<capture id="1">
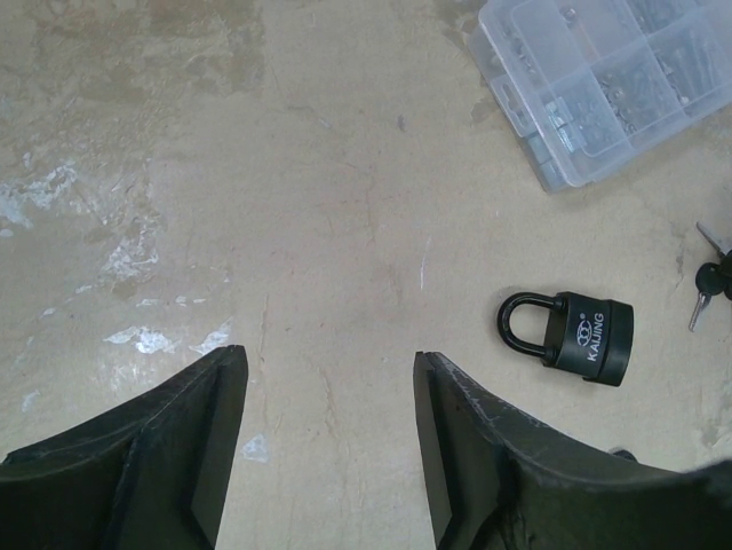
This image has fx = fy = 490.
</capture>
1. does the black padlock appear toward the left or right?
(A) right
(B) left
(A)
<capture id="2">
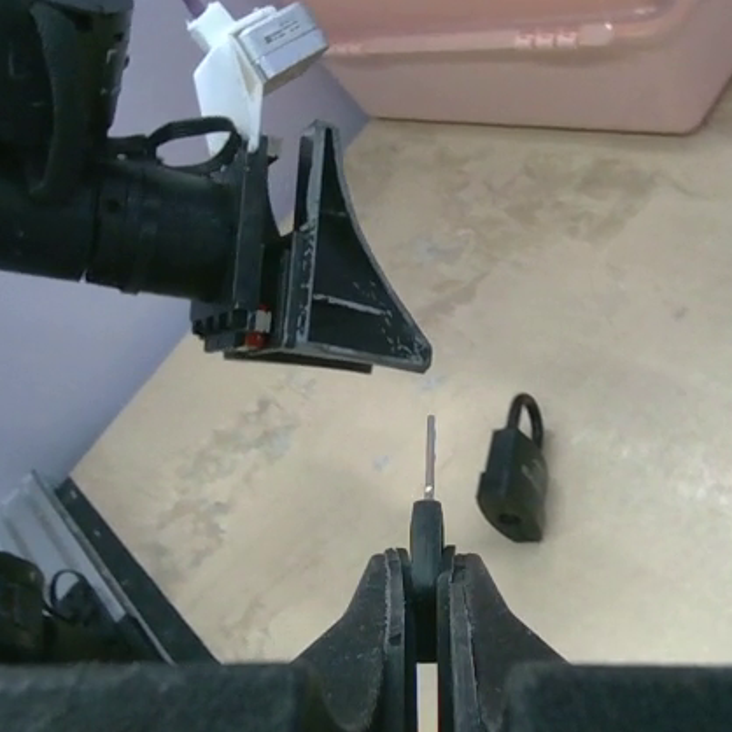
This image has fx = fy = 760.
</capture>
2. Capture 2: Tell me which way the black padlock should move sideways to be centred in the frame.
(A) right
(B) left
(B)
